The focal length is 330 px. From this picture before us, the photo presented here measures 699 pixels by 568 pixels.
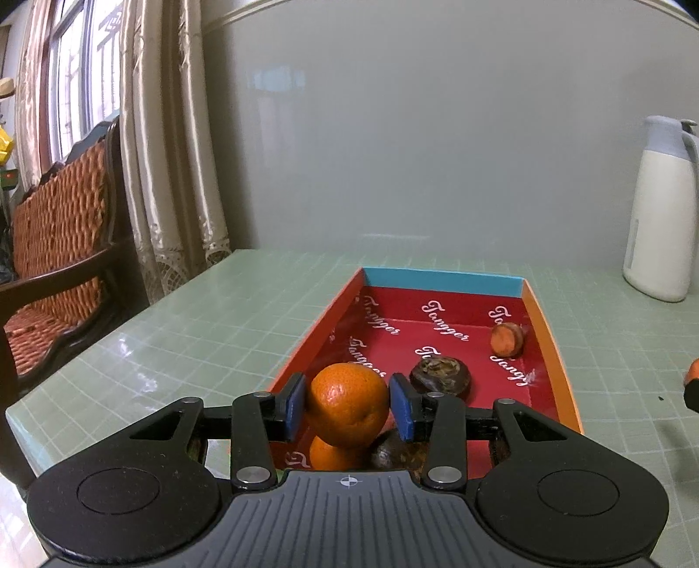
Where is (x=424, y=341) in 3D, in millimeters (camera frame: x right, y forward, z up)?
(70, 301, -37)

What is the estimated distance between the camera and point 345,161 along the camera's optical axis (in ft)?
1.800

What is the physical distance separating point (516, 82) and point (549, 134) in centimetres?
10.0

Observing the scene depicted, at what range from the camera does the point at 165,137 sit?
0.524 metres

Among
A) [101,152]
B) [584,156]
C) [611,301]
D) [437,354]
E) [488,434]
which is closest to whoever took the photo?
[488,434]

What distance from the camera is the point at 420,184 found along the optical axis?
52.0 centimetres

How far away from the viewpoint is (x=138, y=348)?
0.322m

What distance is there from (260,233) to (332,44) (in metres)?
0.420

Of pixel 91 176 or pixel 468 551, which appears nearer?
pixel 468 551

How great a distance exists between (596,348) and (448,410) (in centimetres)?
28.1

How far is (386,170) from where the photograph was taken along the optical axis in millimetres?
531

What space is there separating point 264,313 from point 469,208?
36.8cm

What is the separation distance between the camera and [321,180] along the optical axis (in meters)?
0.580

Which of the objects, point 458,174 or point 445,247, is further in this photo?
point 445,247

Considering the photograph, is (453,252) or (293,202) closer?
(453,252)

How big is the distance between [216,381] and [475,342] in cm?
24.3

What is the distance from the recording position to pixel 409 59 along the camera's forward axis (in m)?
0.428

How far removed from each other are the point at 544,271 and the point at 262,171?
55.6 centimetres

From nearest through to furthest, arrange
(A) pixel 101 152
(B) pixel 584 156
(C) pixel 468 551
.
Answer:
1. (C) pixel 468 551
2. (B) pixel 584 156
3. (A) pixel 101 152

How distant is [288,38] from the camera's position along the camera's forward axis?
0.468 meters

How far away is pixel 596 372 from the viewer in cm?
23.1

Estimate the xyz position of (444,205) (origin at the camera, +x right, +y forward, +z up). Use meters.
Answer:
(0.160, 0.520, 0.164)

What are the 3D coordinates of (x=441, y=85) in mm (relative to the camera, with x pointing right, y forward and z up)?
(149, 432, 353)
